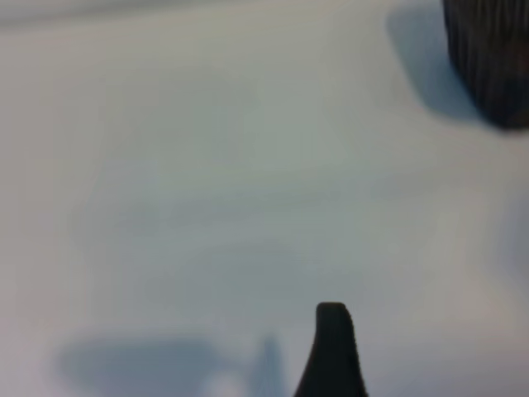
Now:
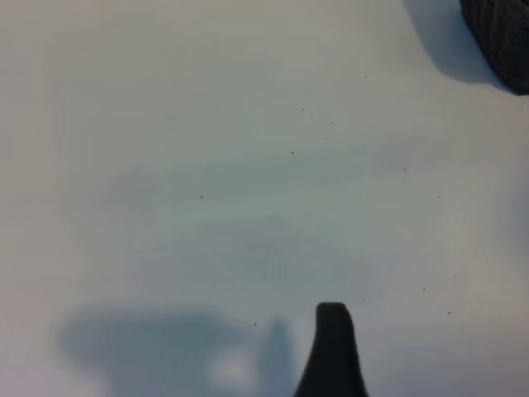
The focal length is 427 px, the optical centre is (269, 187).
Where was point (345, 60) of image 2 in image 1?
[341, 99]
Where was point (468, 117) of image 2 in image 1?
[452, 154]
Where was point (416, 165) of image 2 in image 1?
[403, 196]
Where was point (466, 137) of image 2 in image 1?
[450, 172]
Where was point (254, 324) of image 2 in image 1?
[250, 339]
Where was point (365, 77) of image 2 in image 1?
[359, 115]
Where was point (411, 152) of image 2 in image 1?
[399, 185]
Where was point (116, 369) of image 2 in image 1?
out of view
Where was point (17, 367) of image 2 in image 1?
out of view
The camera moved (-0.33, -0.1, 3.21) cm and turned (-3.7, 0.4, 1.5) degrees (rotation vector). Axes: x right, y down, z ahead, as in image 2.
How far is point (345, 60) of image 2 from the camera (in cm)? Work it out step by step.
Match in image 1: (341, 99)
Lens distortion: small
With the camera's turn undone = (341, 99) rotated by (3.7, -0.4, -1.5) degrees = (336, 68)
Shift in x = 336 − 345 = -9 px, too small to triangulate
Estimated depth ≈ 42.3 cm
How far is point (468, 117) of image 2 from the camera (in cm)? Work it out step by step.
Match in image 1: (452, 154)
Lens distortion: small
With the camera's turn undone = (452, 154) rotated by (3.7, -0.4, -1.5) degrees = (449, 121)
Shift in x = 449 − 468 = -19 px
Pixels from centre = 449 − 269 = 180 px
Depth = (focal length × move right − pixels from centre × move ahead) ÷ shift = (427 × (-0.33) − 180 × 3.21) ÷ (-19) = (-140.91 − 577.8) ÷ (-19) = -718.71 ÷ (-19) = 37.8 cm
